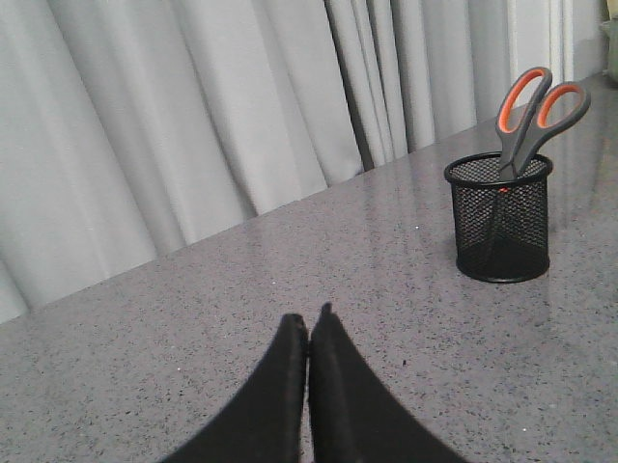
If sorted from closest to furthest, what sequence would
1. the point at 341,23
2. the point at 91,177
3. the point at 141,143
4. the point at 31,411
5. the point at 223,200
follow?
the point at 31,411, the point at 91,177, the point at 141,143, the point at 223,200, the point at 341,23

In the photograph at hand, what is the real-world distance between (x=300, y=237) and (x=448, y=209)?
0.188 metres

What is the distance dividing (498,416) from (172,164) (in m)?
0.464

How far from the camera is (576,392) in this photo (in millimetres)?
302

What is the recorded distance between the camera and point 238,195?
69.8 cm

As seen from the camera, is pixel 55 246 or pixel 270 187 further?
pixel 270 187

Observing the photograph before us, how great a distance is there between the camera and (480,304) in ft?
1.328

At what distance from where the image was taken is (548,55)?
41.07 inches

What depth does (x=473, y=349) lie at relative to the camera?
1.169 ft

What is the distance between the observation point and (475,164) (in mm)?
462

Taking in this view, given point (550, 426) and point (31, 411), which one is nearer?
point (550, 426)

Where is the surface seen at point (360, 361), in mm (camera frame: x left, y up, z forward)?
(-10, -28, 90)

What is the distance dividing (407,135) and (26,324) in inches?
26.68

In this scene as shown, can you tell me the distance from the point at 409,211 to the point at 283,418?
55.7 cm

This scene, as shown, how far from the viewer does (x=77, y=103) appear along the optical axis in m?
0.525

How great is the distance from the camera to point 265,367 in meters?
0.086

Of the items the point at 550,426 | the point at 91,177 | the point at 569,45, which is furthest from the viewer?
the point at 569,45

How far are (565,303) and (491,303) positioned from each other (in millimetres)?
55

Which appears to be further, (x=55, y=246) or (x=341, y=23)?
(x=341, y=23)

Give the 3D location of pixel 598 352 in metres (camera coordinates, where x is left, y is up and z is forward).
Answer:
(-0.198, -0.096, 0.329)

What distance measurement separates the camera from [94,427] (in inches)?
14.05

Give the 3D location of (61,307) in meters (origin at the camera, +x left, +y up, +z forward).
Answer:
(0.281, -0.107, 0.544)

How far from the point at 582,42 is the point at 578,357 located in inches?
38.77
